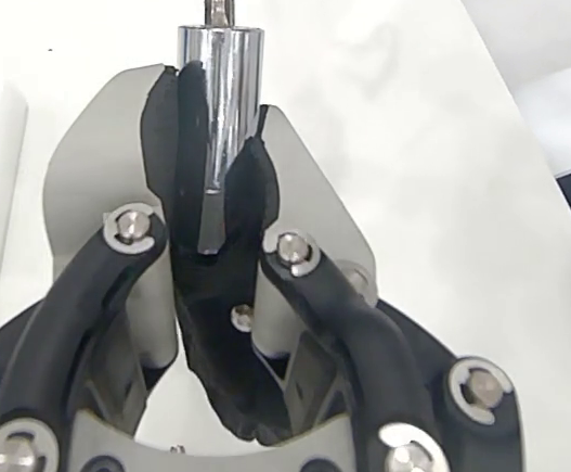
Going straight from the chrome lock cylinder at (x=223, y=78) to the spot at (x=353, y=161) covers 0.28 m.
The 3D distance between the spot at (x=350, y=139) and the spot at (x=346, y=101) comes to 0.03 m.
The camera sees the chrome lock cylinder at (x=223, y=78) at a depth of 0.11 m.
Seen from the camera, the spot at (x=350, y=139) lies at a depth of 0.38 m.
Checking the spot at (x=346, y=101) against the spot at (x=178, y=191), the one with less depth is the spot at (x=178, y=191).
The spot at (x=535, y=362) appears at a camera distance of 0.36 m.
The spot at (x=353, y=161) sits 0.38 m from the camera.
